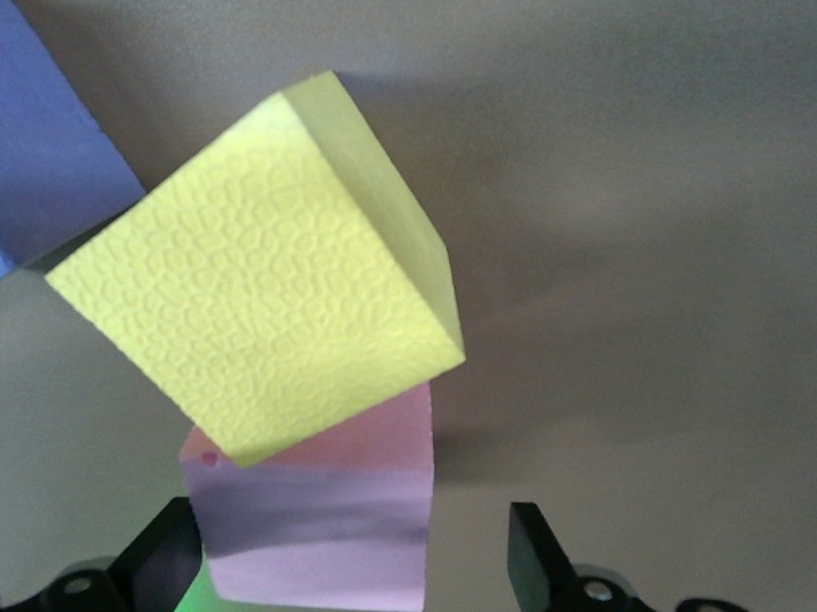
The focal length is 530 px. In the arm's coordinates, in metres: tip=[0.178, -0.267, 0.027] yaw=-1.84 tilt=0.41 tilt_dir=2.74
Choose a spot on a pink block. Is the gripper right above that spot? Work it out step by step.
Pink block: at (318, 519)
Spot straight below the gripper: (355, 528)
Offset right in the image ≈ -0.006 m
Offset up in the image ≈ 0.025 m
Image right, in the arm's axes = (cos(yaw), sin(yaw)) = (cos(-1.84), sin(-1.84)) = (-0.266, -0.964)
Image up, in the arm's axes = (-sin(yaw), cos(yaw)) = (0.964, -0.266)
Move = offset right × image right + offset up × image up = -0.006 × (-0.266, -0.964) + 0.025 × (0.964, -0.266) = (0.026, -0.001) m
Target = tip + move = (0.178, -0.267) + (0.026, -0.001) = (0.204, -0.268) m
Length of the move = √(0.026² + (-0.001)²) = 0.026 m
Lined up (within 0.02 m)? 0.026 ≥ 0.02, so no
